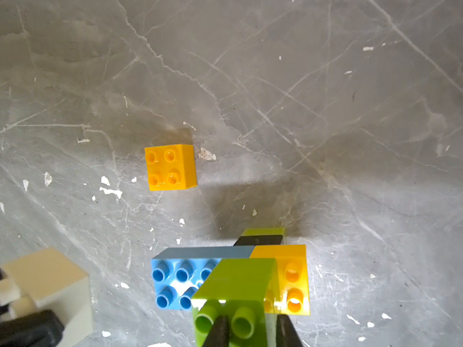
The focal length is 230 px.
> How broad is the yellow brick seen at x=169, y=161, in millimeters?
Somewhere near 36 millimeters.
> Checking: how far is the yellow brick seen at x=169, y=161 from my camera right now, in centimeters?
The camera is 17.2 centimeters from the yellow brick seen at x=169, y=161.
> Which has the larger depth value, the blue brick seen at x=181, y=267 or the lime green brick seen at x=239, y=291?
The blue brick is the farther one.
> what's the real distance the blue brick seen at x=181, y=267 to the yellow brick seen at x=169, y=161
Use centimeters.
Somewhere around 7.3 centimeters.
